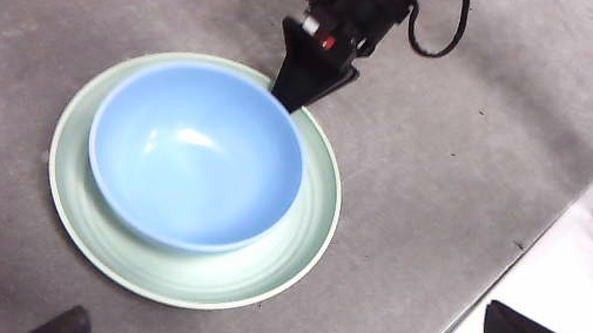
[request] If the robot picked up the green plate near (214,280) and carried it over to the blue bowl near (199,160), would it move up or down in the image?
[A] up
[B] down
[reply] A
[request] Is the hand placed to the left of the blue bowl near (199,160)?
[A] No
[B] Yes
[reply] A
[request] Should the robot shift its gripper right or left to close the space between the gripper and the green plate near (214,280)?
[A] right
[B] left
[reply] B
